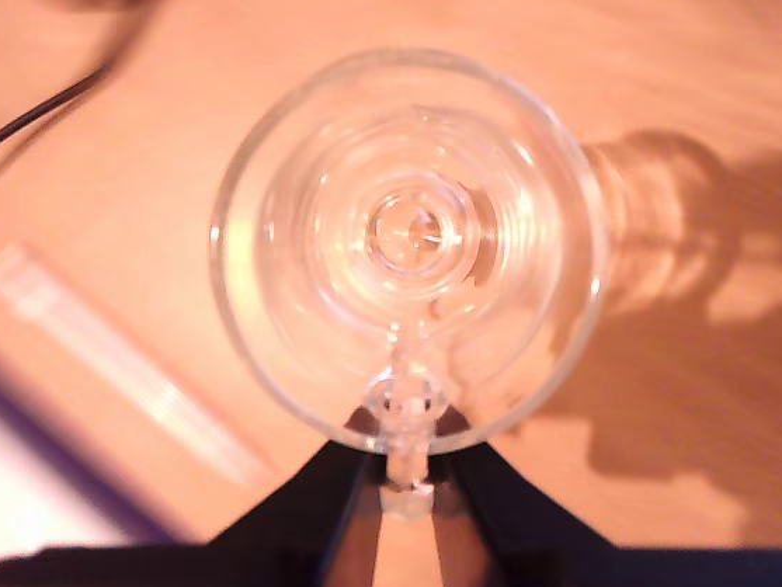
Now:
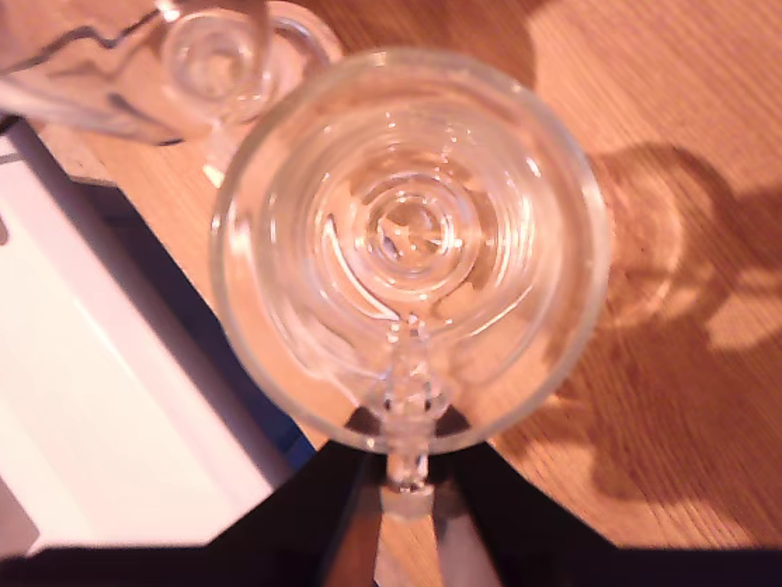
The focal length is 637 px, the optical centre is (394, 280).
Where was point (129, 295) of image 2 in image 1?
[3, 414]
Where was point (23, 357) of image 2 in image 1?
out of view
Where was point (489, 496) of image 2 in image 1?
on the gripper
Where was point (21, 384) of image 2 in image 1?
out of view
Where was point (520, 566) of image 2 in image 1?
on the gripper
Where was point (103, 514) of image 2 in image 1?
out of view
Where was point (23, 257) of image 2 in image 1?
out of view
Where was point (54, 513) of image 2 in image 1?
out of view
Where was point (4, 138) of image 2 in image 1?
out of view
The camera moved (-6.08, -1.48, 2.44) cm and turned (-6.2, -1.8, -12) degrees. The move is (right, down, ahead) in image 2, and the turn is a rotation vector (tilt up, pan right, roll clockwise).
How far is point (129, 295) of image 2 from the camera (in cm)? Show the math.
Same point in image 1: (3, 414)
Lens distortion: small
Without the rotation = (3, 414) rotated by (6.2, 1.8, 12) degrees = (22, 263)
Parallax in x = 22 - 129 = -107 px
Pixels from centre = 22 - 394 = -372 px
Depth = (focal length · move right - pixels from centre · move ahead) / parallax = (637 · (-6.08) - (-372) · 2.44) / (-107) = (-3872.96 - (-907.68)) / (-107) = -2965.28 / (-107) = 27.7 cm
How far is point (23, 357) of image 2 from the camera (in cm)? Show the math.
Same point in image 1: out of view, so can't triangulate
Depth ≈ 28.9 cm
